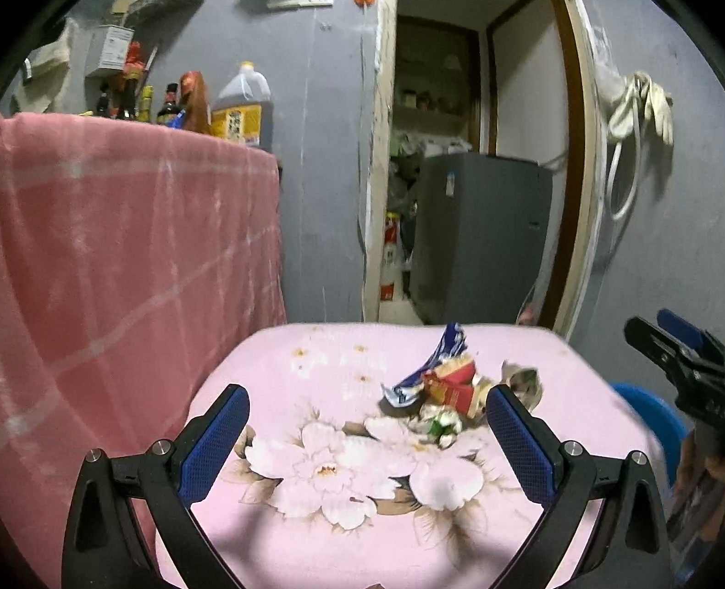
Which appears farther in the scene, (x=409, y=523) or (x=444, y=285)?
(x=444, y=285)

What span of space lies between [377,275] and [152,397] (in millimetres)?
605

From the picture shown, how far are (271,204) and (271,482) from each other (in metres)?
0.470

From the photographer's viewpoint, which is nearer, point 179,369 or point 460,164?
point 179,369

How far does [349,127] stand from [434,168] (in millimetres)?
760

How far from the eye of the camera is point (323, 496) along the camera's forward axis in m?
0.142

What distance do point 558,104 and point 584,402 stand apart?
137.5 centimetres

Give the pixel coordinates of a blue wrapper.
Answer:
(434, 364)

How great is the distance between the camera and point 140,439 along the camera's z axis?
144 mm

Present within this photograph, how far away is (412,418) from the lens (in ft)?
0.731

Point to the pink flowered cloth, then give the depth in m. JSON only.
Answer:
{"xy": [318, 539], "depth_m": 0.113}

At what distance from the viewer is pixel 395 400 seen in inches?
8.57

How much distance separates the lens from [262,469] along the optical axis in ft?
0.509

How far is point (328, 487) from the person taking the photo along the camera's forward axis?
148mm

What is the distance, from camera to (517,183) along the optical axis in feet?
3.248

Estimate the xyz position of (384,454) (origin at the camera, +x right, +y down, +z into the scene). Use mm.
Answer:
(16, 114, 177)

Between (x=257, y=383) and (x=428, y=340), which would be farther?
(x=428, y=340)

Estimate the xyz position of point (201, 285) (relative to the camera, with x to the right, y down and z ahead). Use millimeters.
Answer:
(-170, -11, 263)

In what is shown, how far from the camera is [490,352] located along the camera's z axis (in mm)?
317
